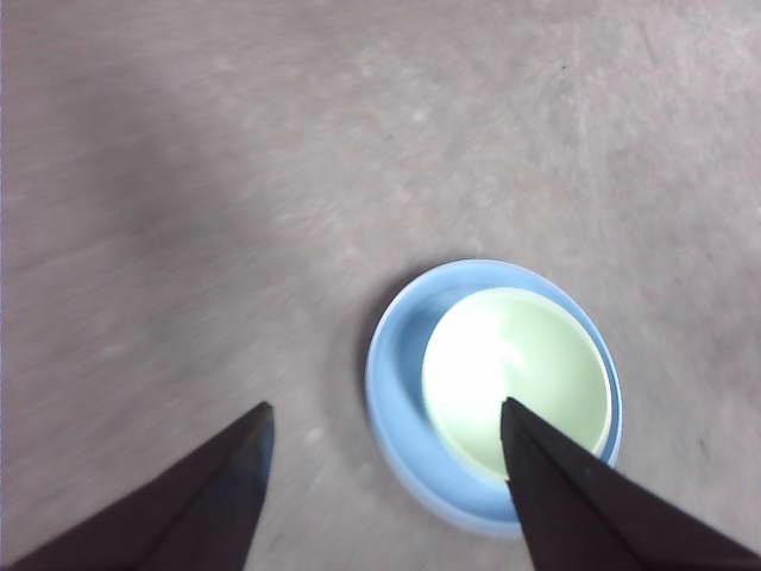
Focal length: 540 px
Q: How far past the fingertips, in the pointing direction, is the green bowl @ <517, 381>, in cm?
A: 27.4
Q: Left/right offset of the green bowl @ <517, 381> with respect to the end effector, in cm? Count right as positive.
A: 10.2
Q: How far are the gripper fingertips from the blue plate @ <392, 370>, in cm?
A: 28.2
